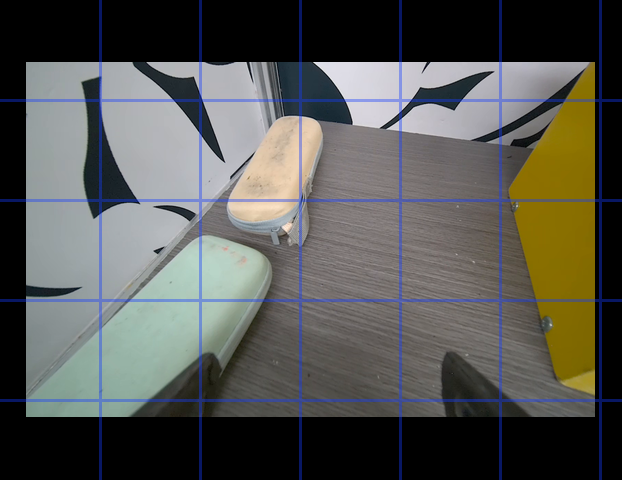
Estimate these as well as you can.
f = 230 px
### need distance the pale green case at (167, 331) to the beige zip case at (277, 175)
Best guess: 152 mm.

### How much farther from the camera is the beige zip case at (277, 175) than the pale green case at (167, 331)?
Roughly 89 mm farther from the camera.

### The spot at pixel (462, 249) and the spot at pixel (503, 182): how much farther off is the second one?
58 mm behind.

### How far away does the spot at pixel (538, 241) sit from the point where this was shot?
Approximately 187 mm.

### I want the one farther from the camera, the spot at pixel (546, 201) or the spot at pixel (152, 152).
It's the spot at pixel (152, 152).

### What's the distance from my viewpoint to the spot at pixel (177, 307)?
The depth is 153 mm.

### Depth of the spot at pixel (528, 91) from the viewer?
About 303 mm from the camera.

